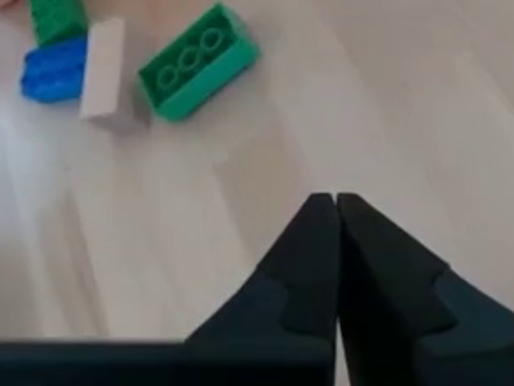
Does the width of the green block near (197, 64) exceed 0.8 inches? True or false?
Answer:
True
